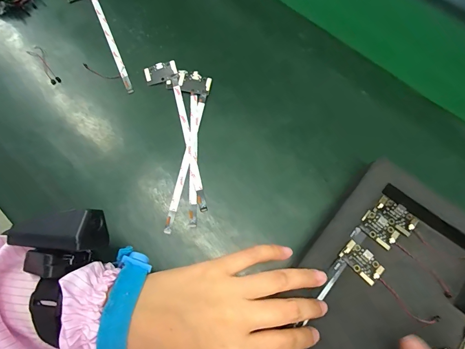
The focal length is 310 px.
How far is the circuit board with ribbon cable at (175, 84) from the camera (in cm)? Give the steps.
Edge pixels: (146, 67), (206, 210)
True size ≈ 16.5 cm
Size in pixels = √((206 - 146)² + (210 - 67)²) = 155 px
Depth = focal length × true size / size in pixels = 310 × 16.5 / 155 = 33.0 cm
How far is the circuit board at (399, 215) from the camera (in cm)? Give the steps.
Edge pixels: (379, 200), (414, 229)
True size ≈ 4.2 cm
Size in pixels = √((414 - 379)² + (229 - 200)²) = 45 px
Depth = focal length × true size / size in pixels = 310 × 4.2 / 45 = 28.9 cm
